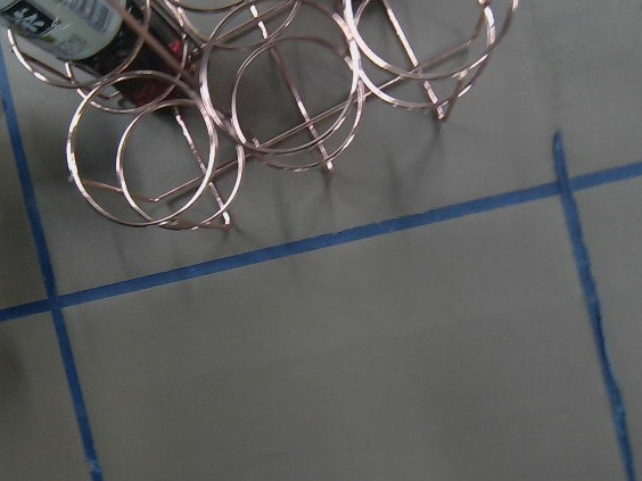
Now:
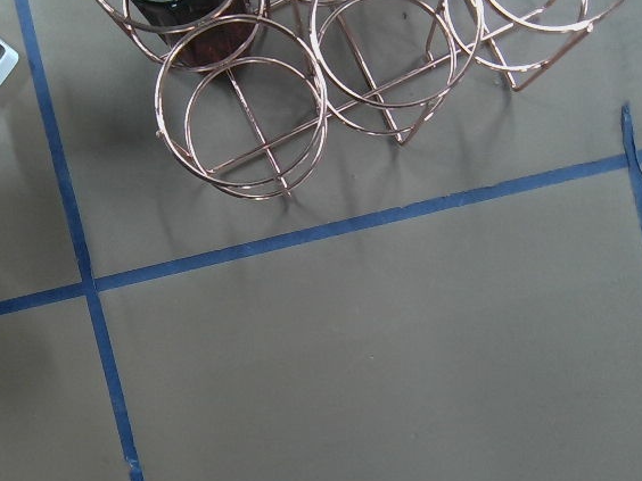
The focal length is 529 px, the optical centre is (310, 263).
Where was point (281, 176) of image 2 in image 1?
[220, 205]
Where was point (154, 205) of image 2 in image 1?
[109, 230]
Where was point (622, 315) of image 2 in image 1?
[551, 342]
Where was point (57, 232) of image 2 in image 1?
[26, 254]
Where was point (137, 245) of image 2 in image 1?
[94, 266]
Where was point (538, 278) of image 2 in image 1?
[467, 303]
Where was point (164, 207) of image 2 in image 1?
[118, 232]
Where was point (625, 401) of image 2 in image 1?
[554, 427]
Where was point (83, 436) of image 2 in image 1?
[50, 436]
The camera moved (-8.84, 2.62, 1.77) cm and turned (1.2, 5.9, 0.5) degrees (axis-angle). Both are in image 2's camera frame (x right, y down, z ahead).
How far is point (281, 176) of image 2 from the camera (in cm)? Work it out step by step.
Match in image 1: (220, 205)
Lens distortion: small
Without the rotation = (220, 205) rotated by (-1.2, -5.9, -0.5) degrees = (163, 216)
Shift in x = 163 - 281 = -118 px
Pixels from centre = 163 - 310 = -147 px
Depth = (focal length * move right - pixels from centre * move ahead) / shift = (529 * (-8.84) - (-147) * 1.77) / (-118) = (-4676.36 - (-260.19)) / (-118) = -4416.17 / (-118) = 37.4 cm
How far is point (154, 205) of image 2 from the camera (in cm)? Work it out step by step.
Match in image 1: (109, 230)
Lens distortion: small
Without the rotation = (109, 230) rotated by (-1.2, -5.9, -0.5) degrees = (44, 242)
Shift in x = 44 - 154 = -110 px
Pixels from centre = 44 - 310 = -266 px
Depth = (focal length * move right - pixels from centre * move ahead) / shift = (529 * (-8.84) - (-266) * 1.77) / (-110) = (-4676.36 - (-470.82)) / (-110) = -4205.54 / (-110) = 38.2 cm
